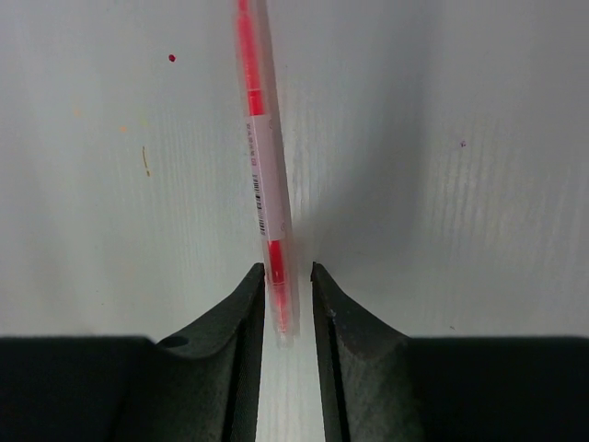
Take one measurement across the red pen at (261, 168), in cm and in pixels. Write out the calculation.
True span ≈ 1.0 cm
Edges: (252, 170), (277, 166)
Span in pixels = √((277 - 252)² + (170 - 166)²) = 25 px
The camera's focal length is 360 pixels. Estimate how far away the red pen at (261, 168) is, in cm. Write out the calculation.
Distance = focal length · true span / span in pixels = 360 · 1.0 / 25 = 14.4 cm
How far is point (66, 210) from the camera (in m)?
0.180
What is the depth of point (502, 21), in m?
0.108
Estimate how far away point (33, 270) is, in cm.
20.1
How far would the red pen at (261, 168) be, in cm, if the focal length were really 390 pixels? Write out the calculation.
Distance = focal length · true span / span in pixels = 390 · 1.0 / 25 = 15.6 cm
